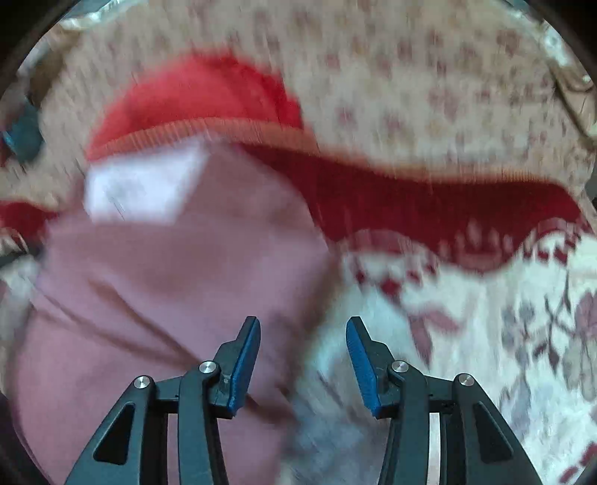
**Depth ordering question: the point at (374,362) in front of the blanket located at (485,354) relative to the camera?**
Yes

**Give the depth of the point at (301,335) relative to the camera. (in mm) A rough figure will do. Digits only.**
161

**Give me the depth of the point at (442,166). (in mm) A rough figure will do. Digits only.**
233

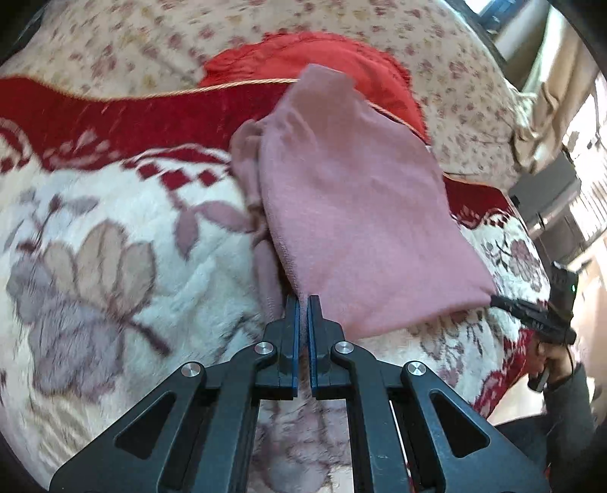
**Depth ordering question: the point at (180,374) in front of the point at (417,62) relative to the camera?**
Yes

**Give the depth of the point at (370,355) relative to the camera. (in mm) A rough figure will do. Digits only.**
75

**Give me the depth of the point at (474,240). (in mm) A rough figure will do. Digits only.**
485

